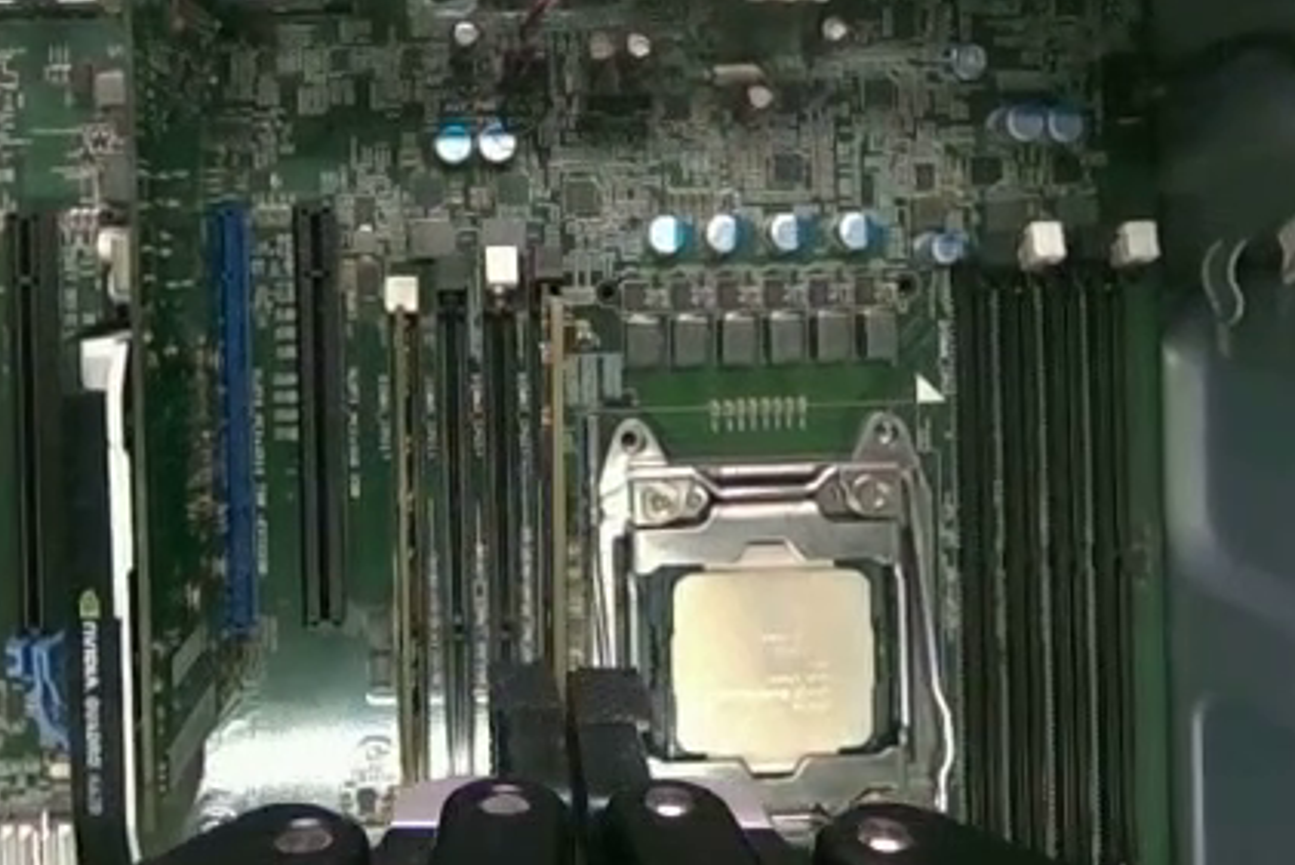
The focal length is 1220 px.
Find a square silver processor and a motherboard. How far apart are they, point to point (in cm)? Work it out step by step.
Square silver processor: at (773, 651), depth ≈ 26.1 cm
Motherboard: at (204, 389), depth ≈ 23.3 cm
Offset across the image ≈ 13.0 cm
Depth offset = 26.1 - 23.3 = 2.8 cm
Straight-line distance = √(offset across the image² + depth offset²) = √(13.0² + 2.8²) = 13.3 cm
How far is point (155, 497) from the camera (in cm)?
19.9
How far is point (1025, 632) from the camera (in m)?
0.267
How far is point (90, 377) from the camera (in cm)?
20.3
